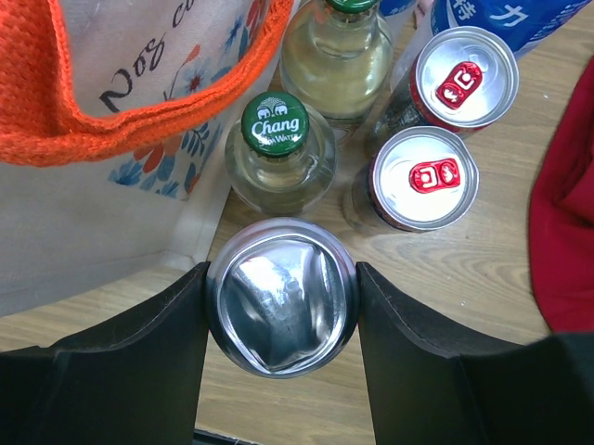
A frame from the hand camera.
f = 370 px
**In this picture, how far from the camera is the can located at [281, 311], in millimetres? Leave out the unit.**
121

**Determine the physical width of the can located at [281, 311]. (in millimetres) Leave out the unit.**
52

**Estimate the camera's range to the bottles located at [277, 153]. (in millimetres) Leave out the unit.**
145

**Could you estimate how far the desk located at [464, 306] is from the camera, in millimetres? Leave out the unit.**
306

